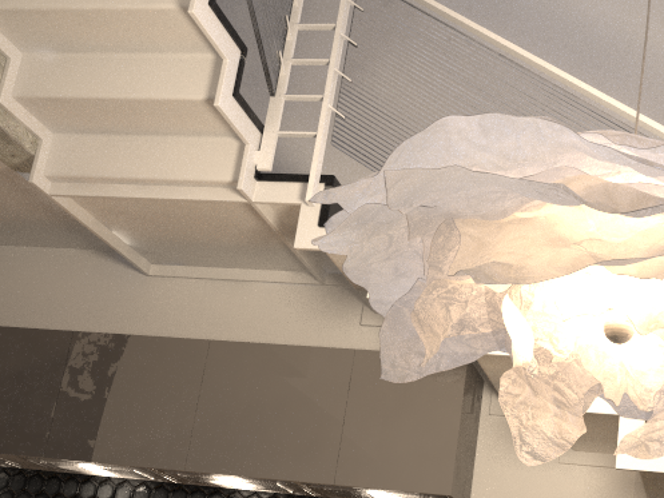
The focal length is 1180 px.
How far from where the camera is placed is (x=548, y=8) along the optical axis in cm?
527

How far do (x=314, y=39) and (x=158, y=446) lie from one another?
2.06 m

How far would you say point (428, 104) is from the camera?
4.17 m

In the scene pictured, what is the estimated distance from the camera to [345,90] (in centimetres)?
429

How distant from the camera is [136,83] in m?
4.19

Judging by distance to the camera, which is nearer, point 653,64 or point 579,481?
point 579,481

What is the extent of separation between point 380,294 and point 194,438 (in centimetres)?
245

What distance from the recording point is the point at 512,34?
5.28 metres

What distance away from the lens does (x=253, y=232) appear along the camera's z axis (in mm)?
4756

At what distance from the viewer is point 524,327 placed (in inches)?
77.4

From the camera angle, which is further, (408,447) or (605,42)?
(605,42)

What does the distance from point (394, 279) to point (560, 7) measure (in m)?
3.33

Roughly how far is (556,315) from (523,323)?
0.21 meters

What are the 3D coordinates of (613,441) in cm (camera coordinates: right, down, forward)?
(103, 70, 422)

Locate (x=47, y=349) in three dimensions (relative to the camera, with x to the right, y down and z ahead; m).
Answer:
(-1.15, 0.41, 4.95)

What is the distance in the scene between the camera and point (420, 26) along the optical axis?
4300mm

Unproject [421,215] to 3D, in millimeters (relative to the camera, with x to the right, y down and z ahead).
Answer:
(148, -55, 1949)

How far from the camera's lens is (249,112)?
4206mm

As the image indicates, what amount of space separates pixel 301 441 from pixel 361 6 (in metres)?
1.64

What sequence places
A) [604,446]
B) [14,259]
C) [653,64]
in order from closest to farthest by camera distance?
1. [604,446]
2. [653,64]
3. [14,259]

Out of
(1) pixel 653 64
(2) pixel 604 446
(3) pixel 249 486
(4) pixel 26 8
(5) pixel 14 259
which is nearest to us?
(4) pixel 26 8

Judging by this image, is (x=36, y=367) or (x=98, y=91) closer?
(x=98, y=91)

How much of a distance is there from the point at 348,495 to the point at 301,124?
1.76 m
